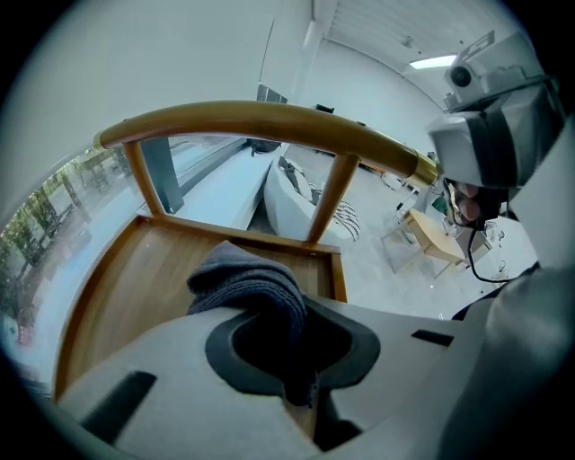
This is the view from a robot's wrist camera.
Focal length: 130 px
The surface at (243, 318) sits 6.8 centimetres from the camera.
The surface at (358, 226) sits 107.9 centimetres from the camera.
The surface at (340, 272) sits 13.7 centimetres from the camera.
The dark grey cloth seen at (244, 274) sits 8.9 centimetres from the camera.
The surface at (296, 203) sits 71.5 centimetres from the camera.
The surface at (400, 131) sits 221.8 centimetres from the camera.
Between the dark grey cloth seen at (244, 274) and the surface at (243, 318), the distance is 3.0 centimetres.
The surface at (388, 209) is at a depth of 182.0 centimetres.
